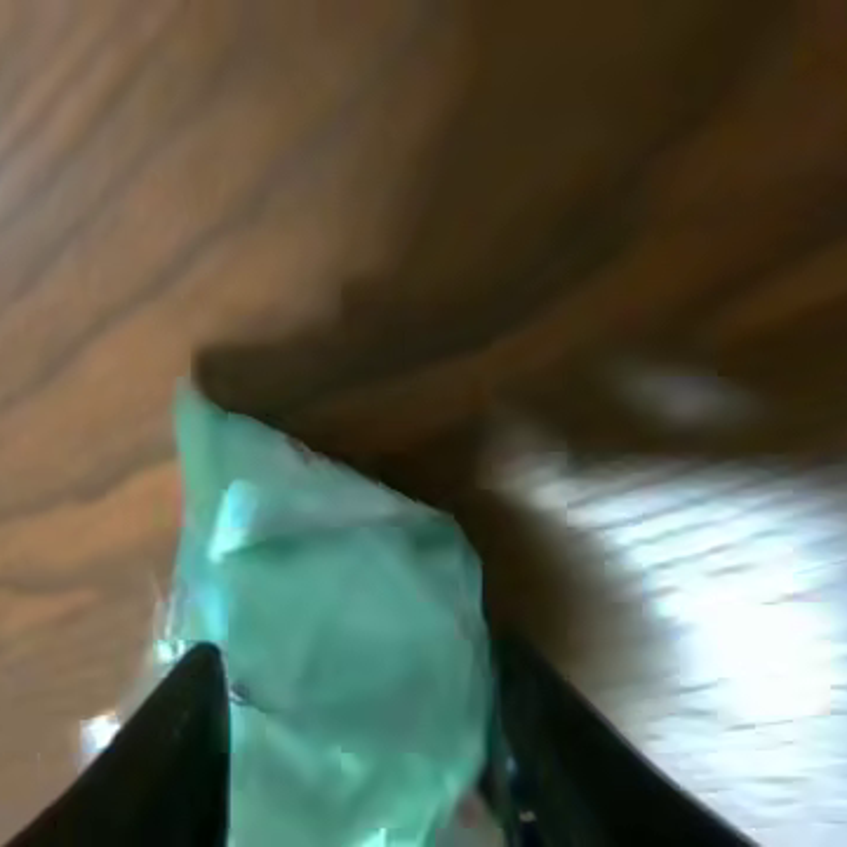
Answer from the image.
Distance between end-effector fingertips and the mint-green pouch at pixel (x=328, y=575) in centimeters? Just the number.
2.1
